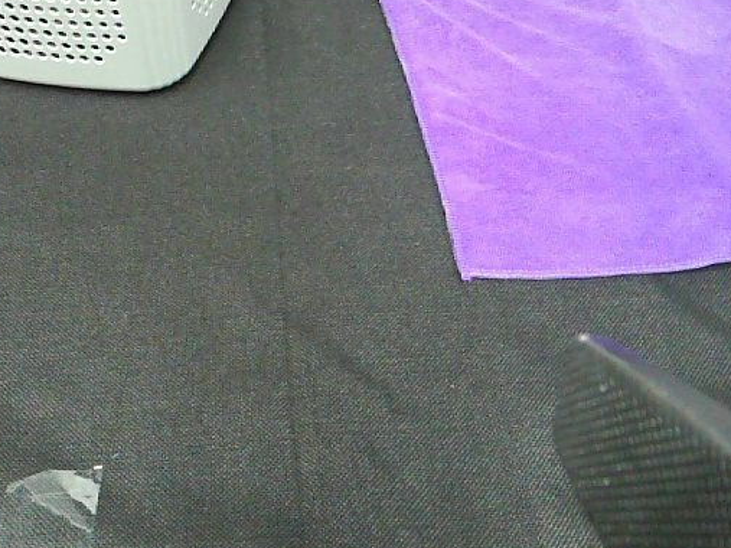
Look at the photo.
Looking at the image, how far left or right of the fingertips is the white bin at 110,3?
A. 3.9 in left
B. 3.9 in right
A. 3.9 in left
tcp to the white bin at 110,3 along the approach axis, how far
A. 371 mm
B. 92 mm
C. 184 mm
A. 371 mm
